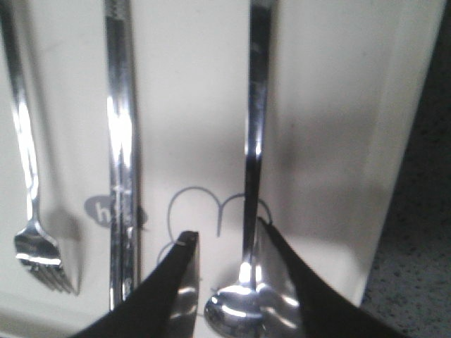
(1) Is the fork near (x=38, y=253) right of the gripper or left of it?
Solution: left
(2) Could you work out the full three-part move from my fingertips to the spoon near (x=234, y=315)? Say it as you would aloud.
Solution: zero centimetres right; five centimetres down; three centimetres forward
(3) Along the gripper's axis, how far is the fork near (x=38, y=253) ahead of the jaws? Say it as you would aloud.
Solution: four centimetres
